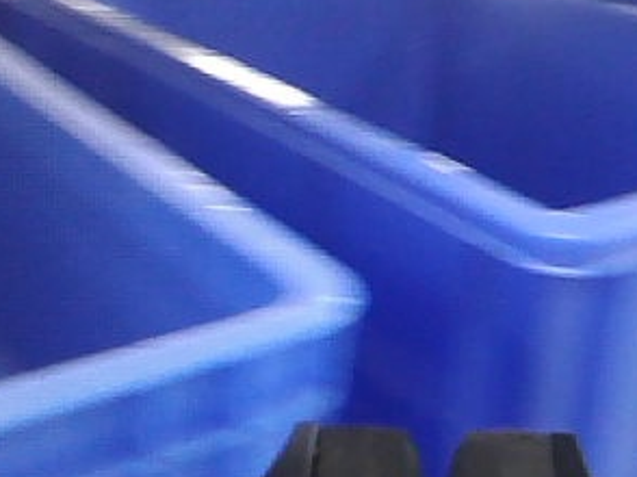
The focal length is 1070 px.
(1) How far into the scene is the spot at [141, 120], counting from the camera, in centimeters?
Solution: 57.5
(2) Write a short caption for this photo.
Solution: Blurry close-up of blue bins
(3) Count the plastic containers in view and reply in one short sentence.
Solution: There are two plastic containers in view.
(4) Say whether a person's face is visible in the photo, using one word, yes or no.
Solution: No
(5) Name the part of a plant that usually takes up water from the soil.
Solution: The roots
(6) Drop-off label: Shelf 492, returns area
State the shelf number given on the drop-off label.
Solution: Shelf 492
